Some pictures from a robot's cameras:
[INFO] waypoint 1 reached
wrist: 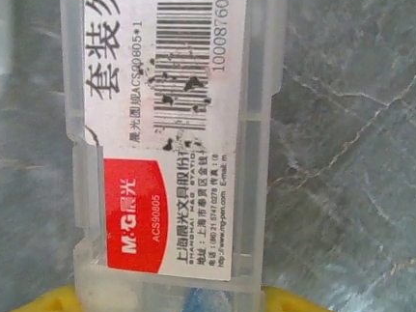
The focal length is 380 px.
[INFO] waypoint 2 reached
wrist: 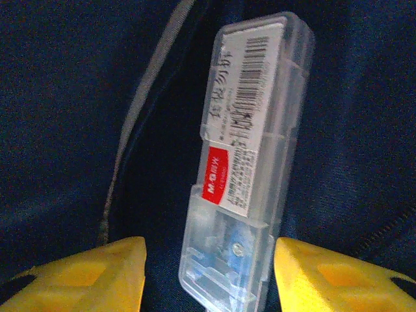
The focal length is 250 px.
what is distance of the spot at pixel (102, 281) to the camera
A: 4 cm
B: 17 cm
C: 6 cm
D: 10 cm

C

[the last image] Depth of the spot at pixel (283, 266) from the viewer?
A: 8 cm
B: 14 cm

A

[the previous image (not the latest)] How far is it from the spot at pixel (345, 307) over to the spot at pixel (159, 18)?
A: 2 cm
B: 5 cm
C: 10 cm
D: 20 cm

C

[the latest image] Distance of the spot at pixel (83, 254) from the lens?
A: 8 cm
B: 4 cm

A

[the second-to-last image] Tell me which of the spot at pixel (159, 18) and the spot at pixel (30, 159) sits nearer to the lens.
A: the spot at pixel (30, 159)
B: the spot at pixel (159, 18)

B

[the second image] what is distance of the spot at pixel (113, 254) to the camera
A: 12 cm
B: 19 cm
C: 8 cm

C

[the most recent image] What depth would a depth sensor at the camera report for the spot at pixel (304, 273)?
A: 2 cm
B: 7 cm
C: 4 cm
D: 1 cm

B

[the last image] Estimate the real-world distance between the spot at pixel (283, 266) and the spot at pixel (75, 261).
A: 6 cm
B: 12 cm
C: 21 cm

A

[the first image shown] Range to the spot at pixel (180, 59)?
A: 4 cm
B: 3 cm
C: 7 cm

C

